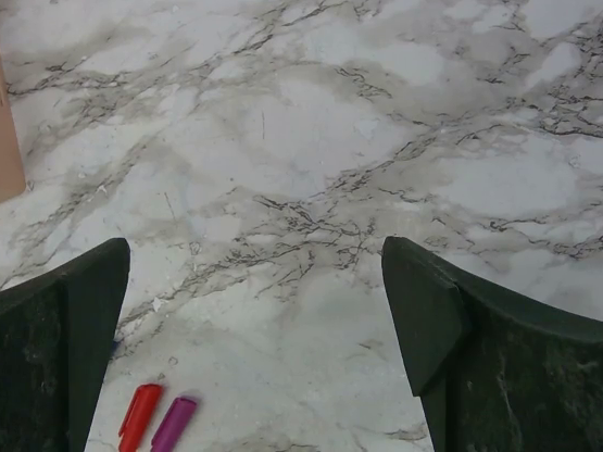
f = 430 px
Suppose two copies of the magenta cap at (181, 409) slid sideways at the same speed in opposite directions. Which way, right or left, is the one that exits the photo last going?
right
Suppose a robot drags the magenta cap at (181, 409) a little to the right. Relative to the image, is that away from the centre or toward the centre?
toward the centre
